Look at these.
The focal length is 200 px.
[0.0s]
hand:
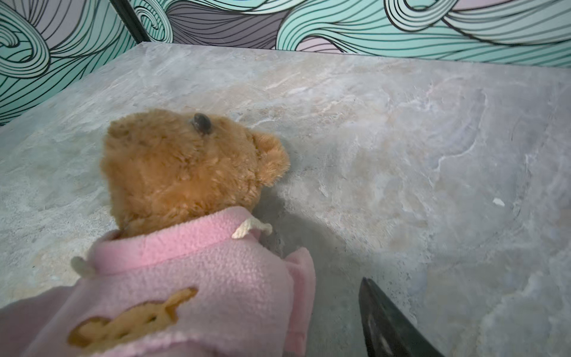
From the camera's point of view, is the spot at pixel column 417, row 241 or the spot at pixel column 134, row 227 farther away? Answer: spot at pixel column 417, row 241
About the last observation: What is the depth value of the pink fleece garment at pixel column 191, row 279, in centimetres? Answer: 8.8
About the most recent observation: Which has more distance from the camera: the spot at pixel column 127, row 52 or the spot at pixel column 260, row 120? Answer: spot at pixel column 127, row 52
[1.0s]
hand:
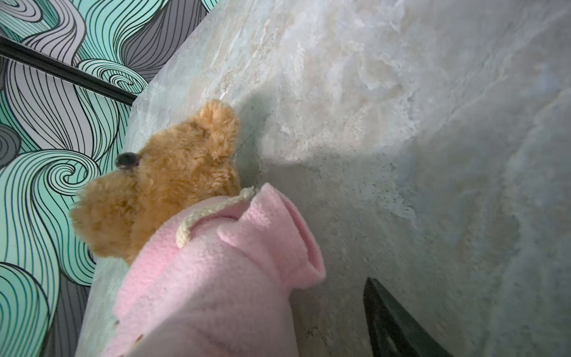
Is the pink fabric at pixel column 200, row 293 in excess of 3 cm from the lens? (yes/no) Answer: Yes.
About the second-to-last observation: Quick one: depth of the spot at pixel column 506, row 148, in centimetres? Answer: 22.0
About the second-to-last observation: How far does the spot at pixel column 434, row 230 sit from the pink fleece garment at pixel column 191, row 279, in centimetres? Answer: 19.4
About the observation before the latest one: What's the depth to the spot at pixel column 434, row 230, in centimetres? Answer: 18.0
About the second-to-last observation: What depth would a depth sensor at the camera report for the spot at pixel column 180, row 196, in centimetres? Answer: 12.7
